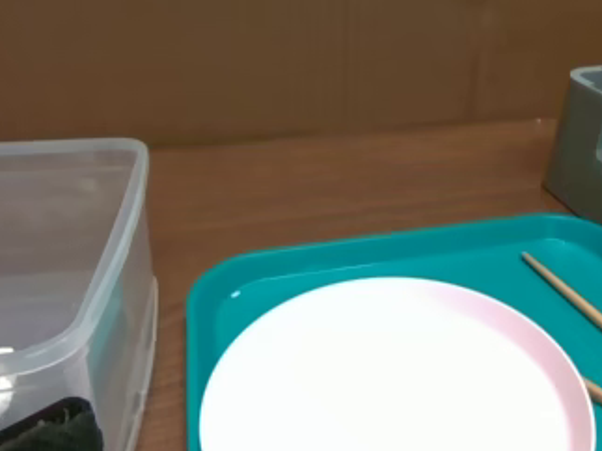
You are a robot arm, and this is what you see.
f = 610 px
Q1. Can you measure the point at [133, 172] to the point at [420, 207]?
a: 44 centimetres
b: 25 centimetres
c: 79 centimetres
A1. b

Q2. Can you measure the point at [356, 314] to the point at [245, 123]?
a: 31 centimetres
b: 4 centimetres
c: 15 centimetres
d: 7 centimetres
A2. a

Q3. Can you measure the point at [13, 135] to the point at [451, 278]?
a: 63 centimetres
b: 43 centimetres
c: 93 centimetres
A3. b

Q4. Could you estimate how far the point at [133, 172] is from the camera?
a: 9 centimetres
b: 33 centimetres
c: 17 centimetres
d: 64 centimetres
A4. b

